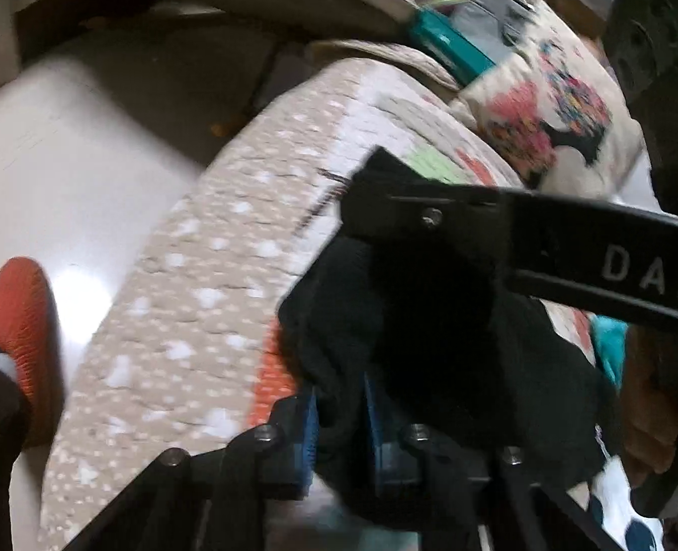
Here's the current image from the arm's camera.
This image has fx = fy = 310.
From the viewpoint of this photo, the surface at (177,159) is 51 cm away.
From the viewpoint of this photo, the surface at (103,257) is 38 cm away.
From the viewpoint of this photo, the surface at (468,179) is 31 cm away.
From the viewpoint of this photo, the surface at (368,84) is 30 cm away.
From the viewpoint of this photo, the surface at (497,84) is 36 cm away.
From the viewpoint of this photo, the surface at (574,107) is 34 cm away.
